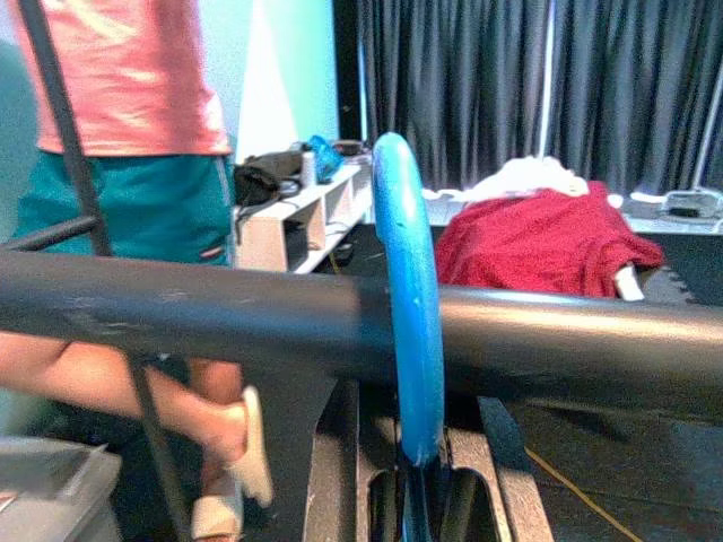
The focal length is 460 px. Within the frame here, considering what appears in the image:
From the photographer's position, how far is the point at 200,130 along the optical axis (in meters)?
0.81

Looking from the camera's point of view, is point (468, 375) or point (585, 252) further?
point (585, 252)

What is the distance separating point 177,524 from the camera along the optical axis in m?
0.61

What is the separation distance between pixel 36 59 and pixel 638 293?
108.8 cm

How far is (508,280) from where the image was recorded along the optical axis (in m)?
1.06

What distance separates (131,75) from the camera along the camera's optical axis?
727 millimetres

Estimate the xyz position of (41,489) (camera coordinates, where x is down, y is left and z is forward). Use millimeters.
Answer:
(368, 521, 739)

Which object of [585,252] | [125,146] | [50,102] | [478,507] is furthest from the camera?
[585,252]

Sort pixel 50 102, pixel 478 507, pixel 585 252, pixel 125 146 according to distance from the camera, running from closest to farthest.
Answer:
pixel 478 507 → pixel 50 102 → pixel 125 146 → pixel 585 252

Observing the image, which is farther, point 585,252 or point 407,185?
point 585,252

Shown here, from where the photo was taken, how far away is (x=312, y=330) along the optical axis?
0.293ft

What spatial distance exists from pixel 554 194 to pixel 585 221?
203mm

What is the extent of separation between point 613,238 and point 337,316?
3.802 feet

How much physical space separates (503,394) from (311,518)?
3.8 cm

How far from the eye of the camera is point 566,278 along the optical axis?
104.2 centimetres

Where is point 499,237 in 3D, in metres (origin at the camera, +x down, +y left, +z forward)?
(-0.071, -0.365, 1.187)

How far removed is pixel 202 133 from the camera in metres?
0.82

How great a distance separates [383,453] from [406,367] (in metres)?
0.02

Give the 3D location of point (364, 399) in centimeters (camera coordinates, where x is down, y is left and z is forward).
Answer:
(2.3, -0.1, 7.9)

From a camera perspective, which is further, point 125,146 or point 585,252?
point 585,252

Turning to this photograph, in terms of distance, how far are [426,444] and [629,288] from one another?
3.525ft

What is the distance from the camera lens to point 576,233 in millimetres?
1140

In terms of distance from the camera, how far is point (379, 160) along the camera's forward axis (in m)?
0.08
